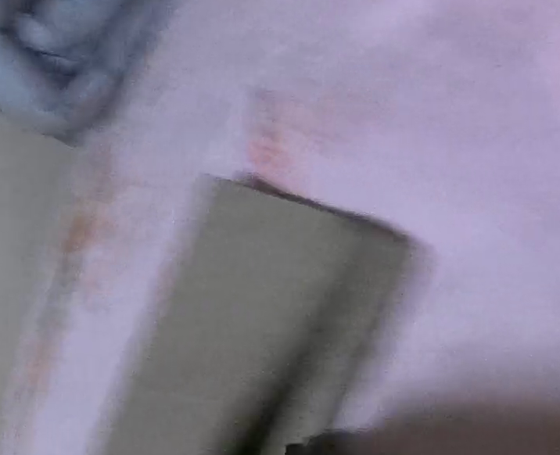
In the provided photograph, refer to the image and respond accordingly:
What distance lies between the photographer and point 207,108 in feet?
1.410

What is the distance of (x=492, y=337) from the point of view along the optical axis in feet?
0.453

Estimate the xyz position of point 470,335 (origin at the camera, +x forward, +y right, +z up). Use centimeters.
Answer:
(14.4, 5.0, -2.7)

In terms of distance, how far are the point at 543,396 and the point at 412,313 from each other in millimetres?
52

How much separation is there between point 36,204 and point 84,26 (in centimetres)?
105.7

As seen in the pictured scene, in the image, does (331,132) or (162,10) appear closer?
(331,132)

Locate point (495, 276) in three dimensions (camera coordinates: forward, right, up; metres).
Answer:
(0.145, 0.056, -0.012)

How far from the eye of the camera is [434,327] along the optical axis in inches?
6.12

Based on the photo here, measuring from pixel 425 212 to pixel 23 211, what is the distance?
1.776 m

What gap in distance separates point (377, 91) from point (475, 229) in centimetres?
8.9

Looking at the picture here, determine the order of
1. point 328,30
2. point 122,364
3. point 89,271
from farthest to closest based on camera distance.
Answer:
point 89,271, point 122,364, point 328,30

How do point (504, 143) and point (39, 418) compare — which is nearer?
point (504, 143)

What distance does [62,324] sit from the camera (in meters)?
0.691

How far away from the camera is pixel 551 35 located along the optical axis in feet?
0.511

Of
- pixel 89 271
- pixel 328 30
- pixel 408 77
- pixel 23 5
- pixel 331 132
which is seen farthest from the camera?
pixel 23 5

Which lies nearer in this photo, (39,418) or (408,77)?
(408,77)

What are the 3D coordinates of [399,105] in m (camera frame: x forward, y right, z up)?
(0.208, 0.043, 0.046)

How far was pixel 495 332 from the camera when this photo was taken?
5.43 inches

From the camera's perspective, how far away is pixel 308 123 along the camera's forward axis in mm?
266

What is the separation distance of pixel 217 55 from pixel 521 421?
41.3cm

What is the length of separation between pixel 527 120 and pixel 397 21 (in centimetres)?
9.9

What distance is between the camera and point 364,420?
0.542 feet

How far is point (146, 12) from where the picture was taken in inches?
34.49
